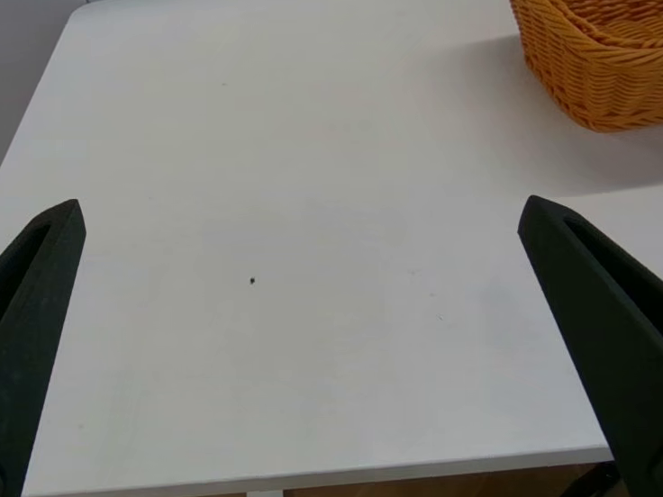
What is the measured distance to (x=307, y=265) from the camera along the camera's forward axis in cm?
37.3

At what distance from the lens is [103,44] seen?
0.571 metres

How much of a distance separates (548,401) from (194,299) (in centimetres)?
20.7

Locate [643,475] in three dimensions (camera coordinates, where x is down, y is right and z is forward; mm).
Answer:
(33, 45, 90)

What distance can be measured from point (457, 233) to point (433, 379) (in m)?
0.107

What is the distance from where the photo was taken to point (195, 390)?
12.54 inches

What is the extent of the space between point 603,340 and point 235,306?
10.84 inches

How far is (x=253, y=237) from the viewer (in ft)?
1.281

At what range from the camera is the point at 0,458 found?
0.074 m

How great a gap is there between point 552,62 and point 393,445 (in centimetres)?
30.3

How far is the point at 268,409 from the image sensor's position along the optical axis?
0.310m

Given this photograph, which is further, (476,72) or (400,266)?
(476,72)

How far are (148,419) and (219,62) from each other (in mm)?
352

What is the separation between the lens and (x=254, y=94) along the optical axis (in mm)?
497

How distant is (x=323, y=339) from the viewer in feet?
1.107

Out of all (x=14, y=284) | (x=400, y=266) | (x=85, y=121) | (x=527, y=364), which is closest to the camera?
(x=14, y=284)

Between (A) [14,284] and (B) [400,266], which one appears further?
(B) [400,266]

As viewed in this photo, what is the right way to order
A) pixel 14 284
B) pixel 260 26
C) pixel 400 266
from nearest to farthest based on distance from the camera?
pixel 14 284 → pixel 400 266 → pixel 260 26

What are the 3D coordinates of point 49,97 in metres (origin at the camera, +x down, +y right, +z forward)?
(-0.141, -0.263, 0.515)

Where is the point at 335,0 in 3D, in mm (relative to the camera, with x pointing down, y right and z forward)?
(-255, 3, 597)

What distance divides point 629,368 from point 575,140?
0.380 metres

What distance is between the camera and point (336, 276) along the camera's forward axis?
367 millimetres

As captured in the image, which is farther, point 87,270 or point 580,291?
point 87,270
